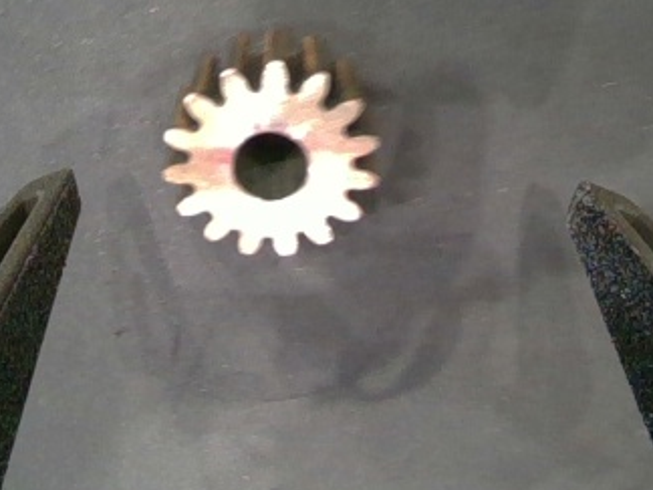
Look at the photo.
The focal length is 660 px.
Input: how far is it point 198,400 to point 265,408
In centimeters, please.
Output: 2.0 centimeters.
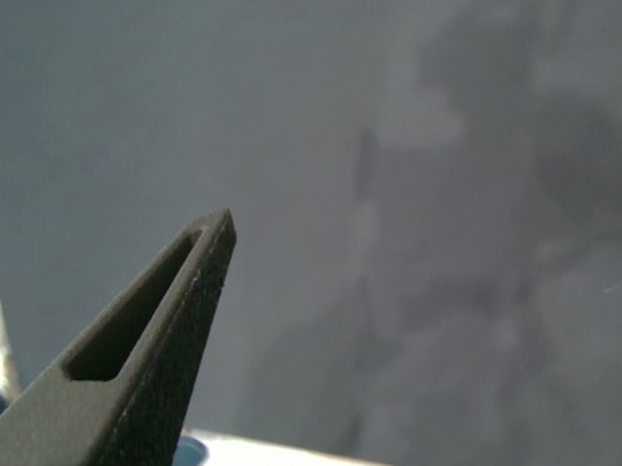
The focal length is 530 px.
Input: how far is it point 232,306 to point 75,235
In centimeters, please.
Output: 12.2 centimeters.
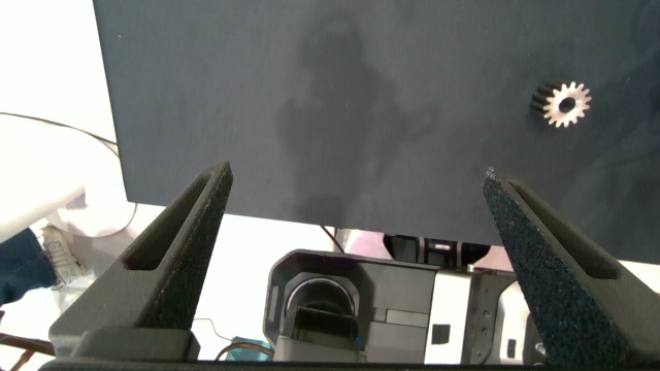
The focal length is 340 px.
Input: how far is it point 144,285 to point 125,326
In centimeters, please.
Output: 0.9 centimeters.
